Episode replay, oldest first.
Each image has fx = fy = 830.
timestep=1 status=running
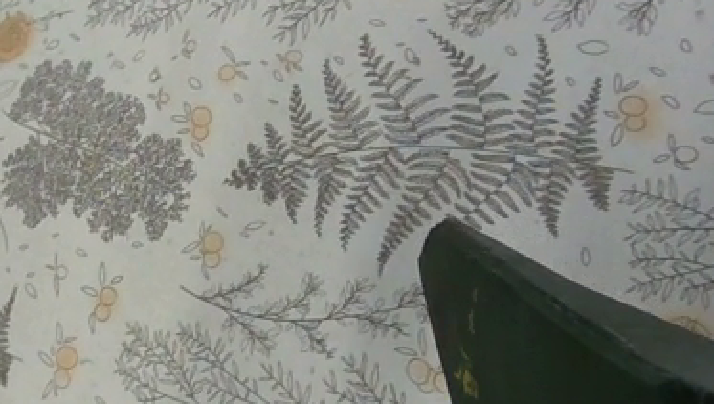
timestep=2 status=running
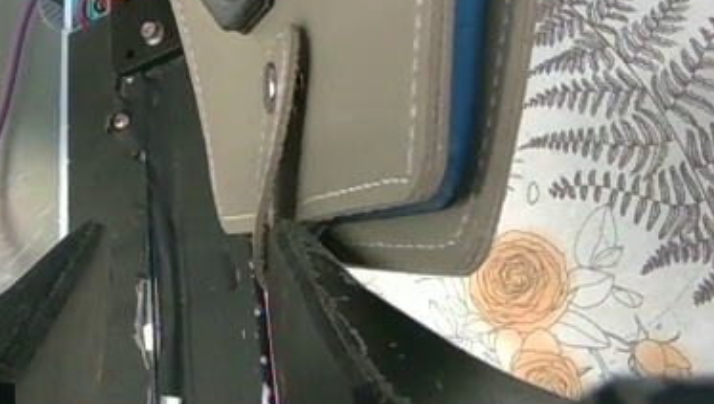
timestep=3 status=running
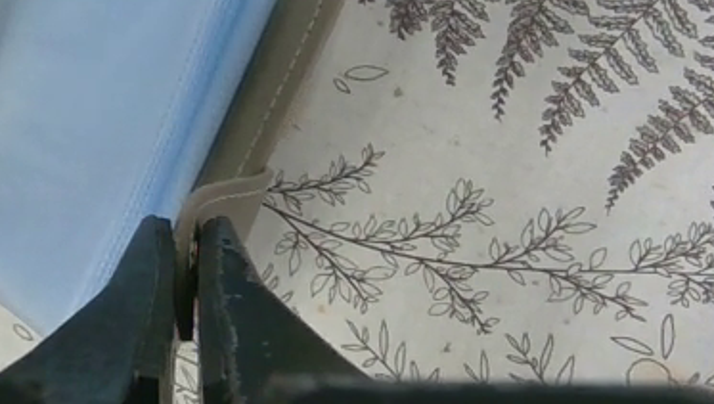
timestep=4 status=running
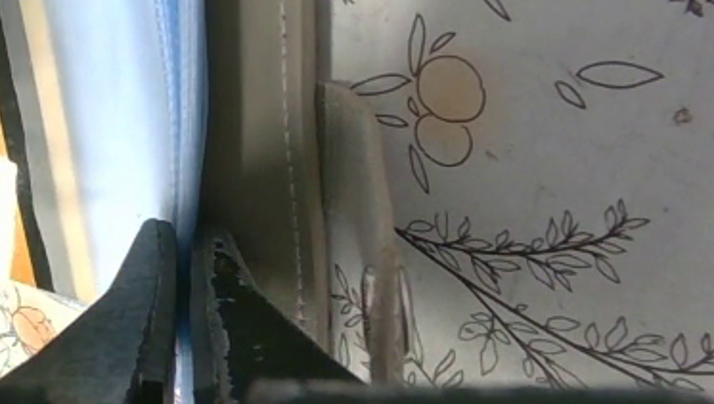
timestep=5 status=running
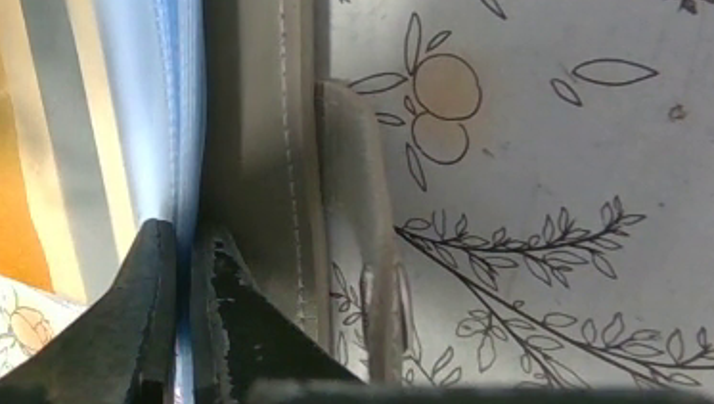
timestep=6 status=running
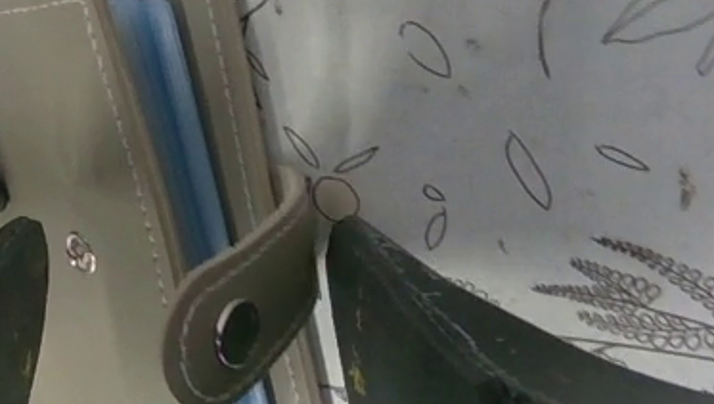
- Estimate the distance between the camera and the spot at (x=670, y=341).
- 5.5 inches
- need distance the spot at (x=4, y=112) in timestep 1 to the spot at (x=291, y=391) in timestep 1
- 8.8 inches
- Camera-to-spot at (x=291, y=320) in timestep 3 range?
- 3.8 inches
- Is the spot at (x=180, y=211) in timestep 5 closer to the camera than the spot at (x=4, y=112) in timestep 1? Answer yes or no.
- yes
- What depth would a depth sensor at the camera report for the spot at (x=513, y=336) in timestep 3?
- 7.9 inches
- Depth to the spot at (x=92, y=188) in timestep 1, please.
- 15.7 inches
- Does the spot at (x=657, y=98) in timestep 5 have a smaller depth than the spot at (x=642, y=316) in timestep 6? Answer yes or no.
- yes
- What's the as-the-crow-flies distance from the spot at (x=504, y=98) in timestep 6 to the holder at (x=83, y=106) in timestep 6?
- 2.8 inches
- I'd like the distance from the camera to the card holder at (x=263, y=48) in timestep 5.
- 5.0 inches
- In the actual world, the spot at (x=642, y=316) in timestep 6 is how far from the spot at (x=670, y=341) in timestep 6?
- 0.2 inches
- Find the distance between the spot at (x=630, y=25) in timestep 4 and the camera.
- 4.1 inches
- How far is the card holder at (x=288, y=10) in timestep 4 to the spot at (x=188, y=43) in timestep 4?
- 0.7 inches
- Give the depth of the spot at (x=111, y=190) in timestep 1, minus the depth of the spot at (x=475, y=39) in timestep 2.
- 10.2 inches
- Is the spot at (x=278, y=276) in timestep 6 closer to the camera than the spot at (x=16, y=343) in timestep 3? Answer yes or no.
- yes
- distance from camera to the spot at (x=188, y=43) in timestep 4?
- 5.0 inches
